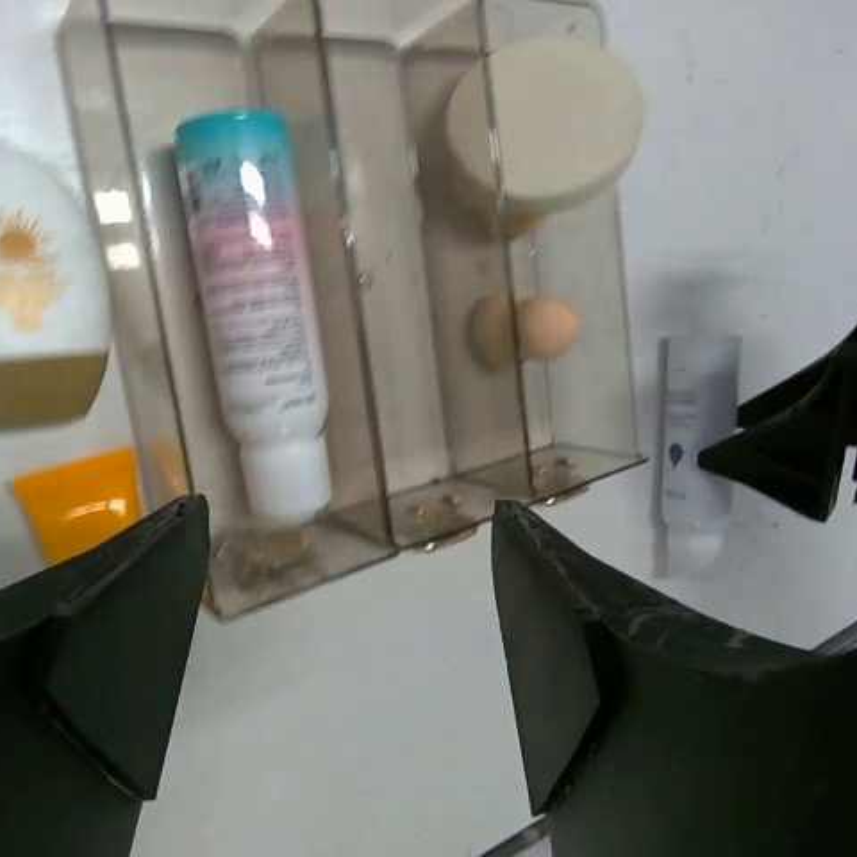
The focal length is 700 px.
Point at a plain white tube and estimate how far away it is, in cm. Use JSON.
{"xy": [700, 388], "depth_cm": 44.4}
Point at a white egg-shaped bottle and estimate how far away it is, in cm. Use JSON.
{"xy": [11, 268], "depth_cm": 23.9}
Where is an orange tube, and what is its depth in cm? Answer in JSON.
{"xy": [77, 504], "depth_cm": 27.0}
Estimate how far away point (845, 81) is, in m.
0.563
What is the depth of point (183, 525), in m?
0.130
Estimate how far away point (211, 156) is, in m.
0.256
